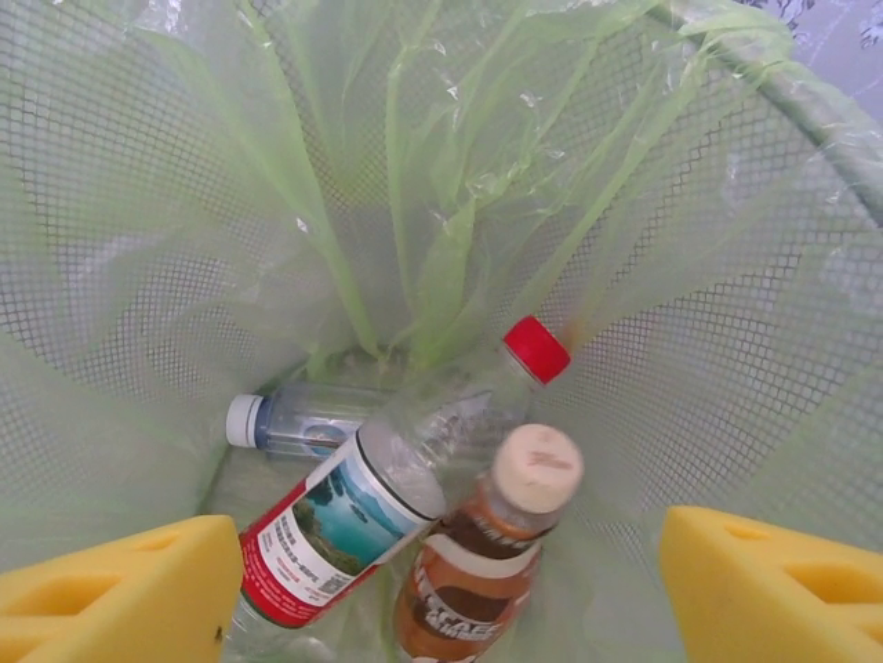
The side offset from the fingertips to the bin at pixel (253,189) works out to 7.8 centimeters to the left.
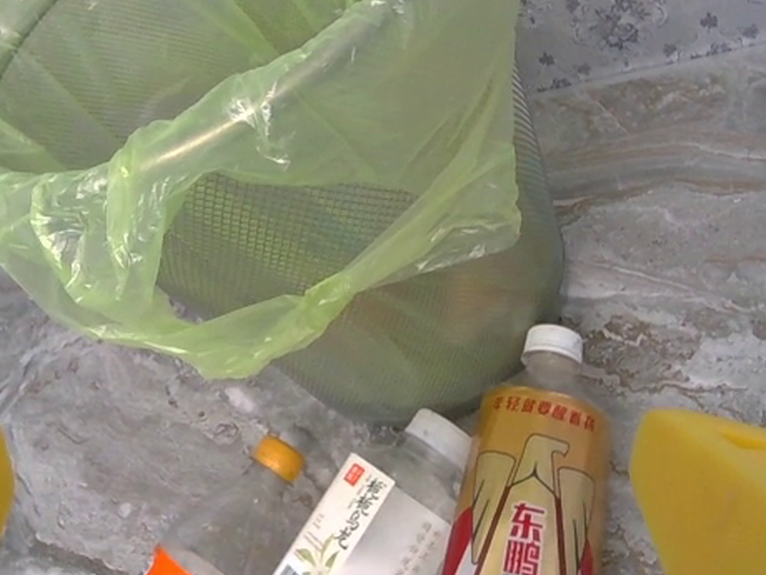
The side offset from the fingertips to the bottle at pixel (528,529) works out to 9.4 centimeters to the right.
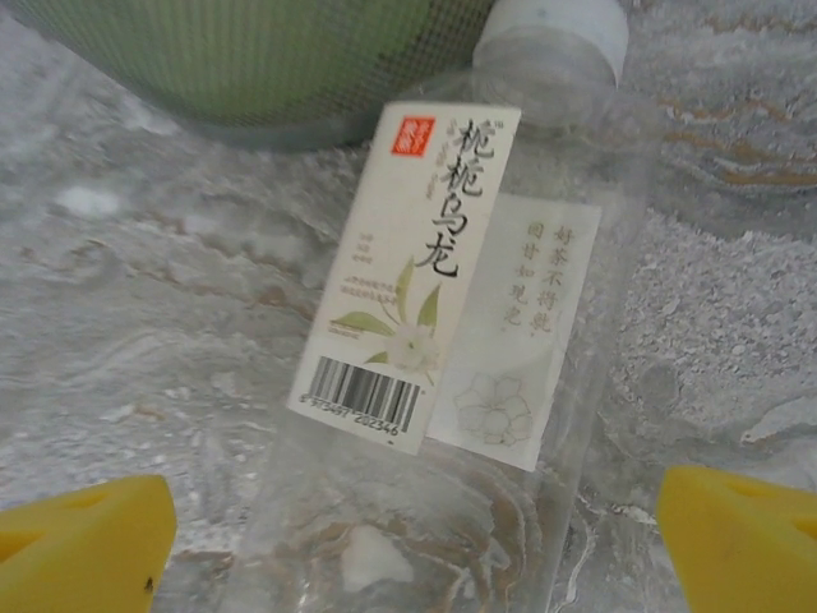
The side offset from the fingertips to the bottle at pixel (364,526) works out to 1.5 centimeters to the left.
